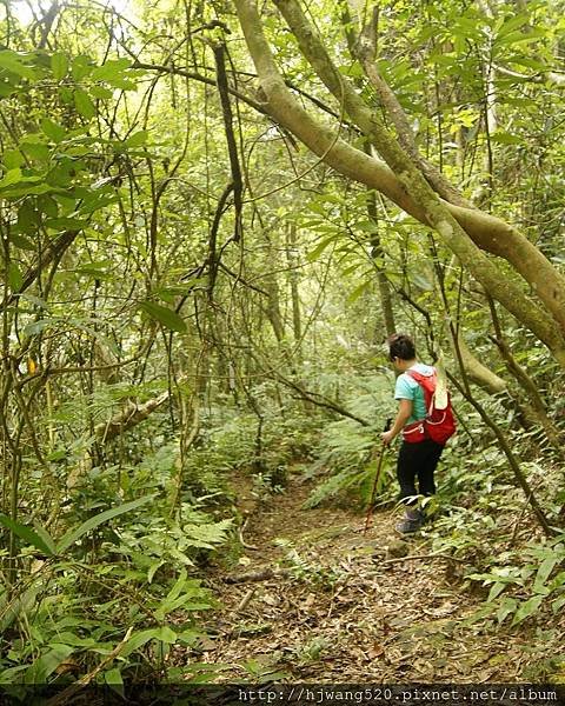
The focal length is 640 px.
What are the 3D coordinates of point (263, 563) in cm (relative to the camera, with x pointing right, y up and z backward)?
(-16, -172, -523)

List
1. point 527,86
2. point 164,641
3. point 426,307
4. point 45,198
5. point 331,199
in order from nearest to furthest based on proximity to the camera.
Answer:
1. point 45,198
2. point 164,641
3. point 331,199
4. point 527,86
5. point 426,307

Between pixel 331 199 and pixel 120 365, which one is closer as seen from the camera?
pixel 120 365

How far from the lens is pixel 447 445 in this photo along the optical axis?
639cm

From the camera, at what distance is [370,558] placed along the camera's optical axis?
4840 millimetres

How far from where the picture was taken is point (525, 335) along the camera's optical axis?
5.87 metres

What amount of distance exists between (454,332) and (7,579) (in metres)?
2.59

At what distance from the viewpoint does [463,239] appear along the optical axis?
8.25 ft

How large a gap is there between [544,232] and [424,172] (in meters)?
3.31

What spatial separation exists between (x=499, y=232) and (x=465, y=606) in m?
2.25

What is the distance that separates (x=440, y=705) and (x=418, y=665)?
38 centimetres

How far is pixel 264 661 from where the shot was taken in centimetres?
342

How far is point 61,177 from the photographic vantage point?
2.09 meters

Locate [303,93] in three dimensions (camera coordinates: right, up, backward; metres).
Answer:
(0.12, 1.57, -3.85)

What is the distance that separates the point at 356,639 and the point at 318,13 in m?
5.11

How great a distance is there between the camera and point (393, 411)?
807 centimetres

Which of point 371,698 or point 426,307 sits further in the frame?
point 426,307

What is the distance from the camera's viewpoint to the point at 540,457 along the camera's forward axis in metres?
4.72

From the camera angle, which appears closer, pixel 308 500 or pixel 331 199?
pixel 331 199

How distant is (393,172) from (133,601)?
2.18m

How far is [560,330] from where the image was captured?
8.57ft

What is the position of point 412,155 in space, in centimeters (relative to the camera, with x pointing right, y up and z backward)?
(62, 94, -305)

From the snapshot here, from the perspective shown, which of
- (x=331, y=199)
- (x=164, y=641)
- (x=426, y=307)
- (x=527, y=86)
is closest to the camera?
(x=164, y=641)
